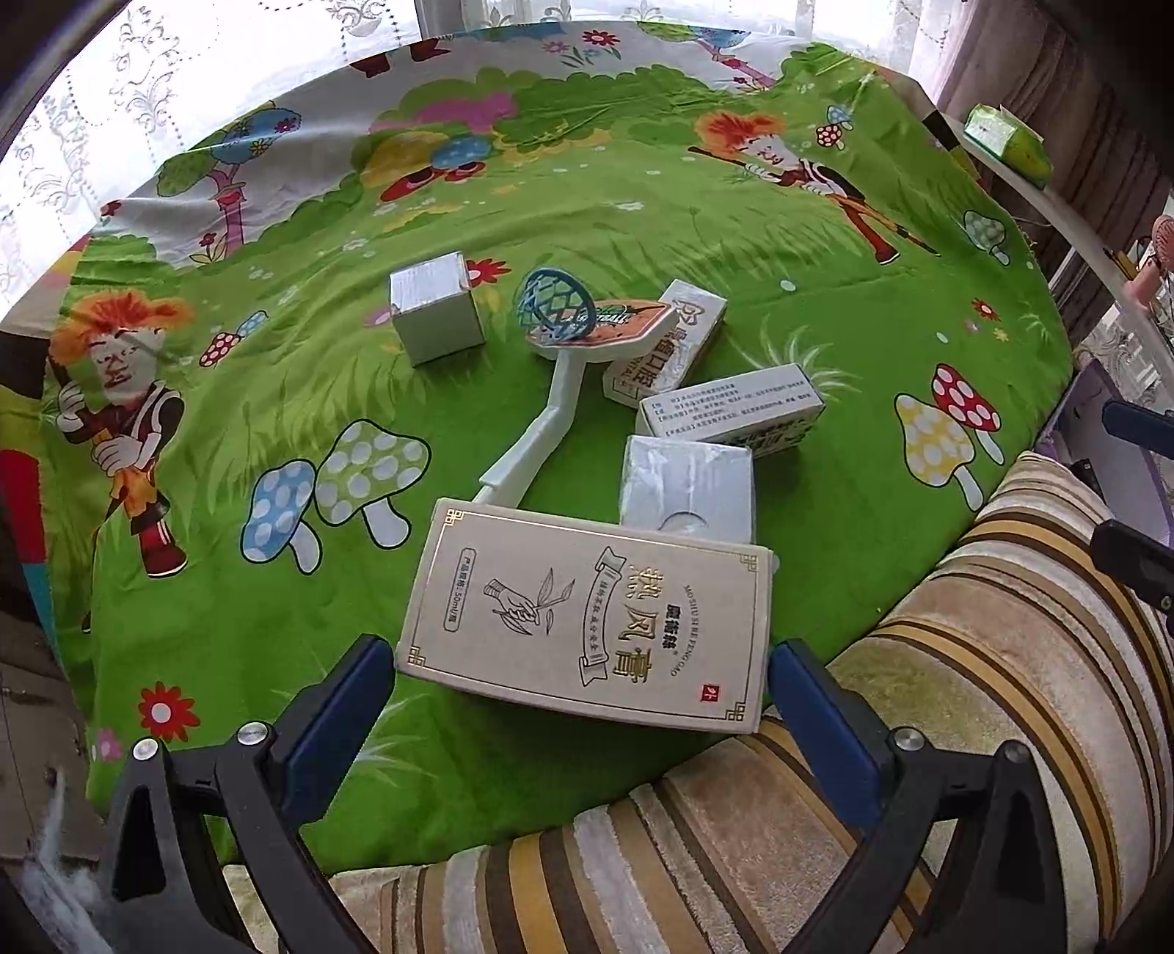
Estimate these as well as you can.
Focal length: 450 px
Would taping a card over the left half of the image leave the white box at pixel x=764, y=412 mostly uncovered?
yes
If I push the white box at pixel x=764, y=412 from its left side, will it move toward the centre or away from the centre of the photo?
away from the centre
